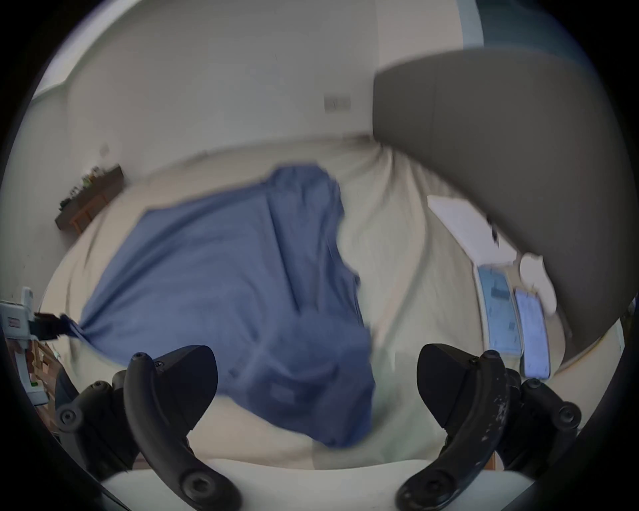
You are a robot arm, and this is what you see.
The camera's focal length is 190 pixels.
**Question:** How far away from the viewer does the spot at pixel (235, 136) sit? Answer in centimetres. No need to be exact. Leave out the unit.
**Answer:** 109

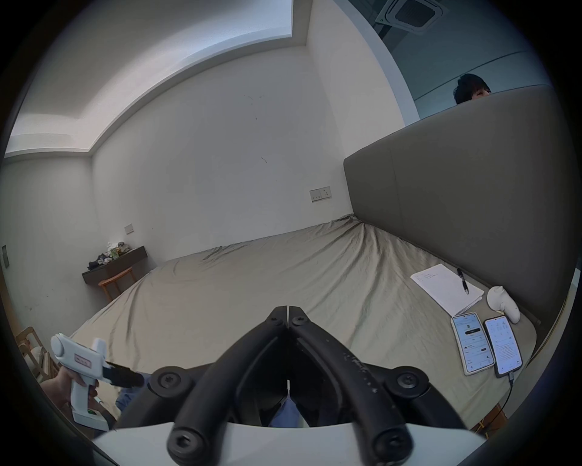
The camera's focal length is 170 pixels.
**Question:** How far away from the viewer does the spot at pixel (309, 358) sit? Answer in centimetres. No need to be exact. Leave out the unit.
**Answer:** 7

